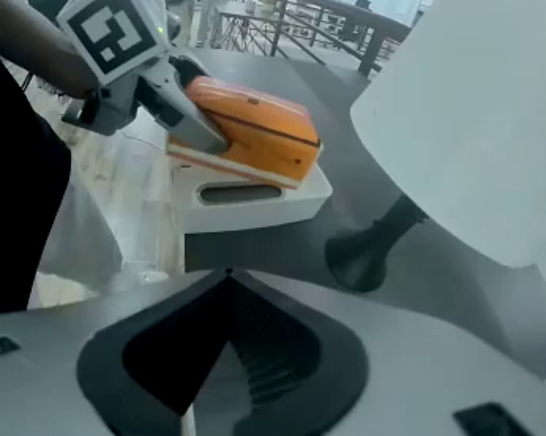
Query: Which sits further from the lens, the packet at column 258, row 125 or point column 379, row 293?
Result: point column 379, row 293
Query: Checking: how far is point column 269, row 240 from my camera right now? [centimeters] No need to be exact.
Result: 34
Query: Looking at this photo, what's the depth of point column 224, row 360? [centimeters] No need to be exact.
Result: 24
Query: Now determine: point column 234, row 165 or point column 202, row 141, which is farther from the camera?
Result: point column 234, row 165
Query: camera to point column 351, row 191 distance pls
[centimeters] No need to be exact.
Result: 45
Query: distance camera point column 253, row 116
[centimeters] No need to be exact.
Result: 22
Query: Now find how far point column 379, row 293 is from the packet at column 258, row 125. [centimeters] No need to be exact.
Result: 28
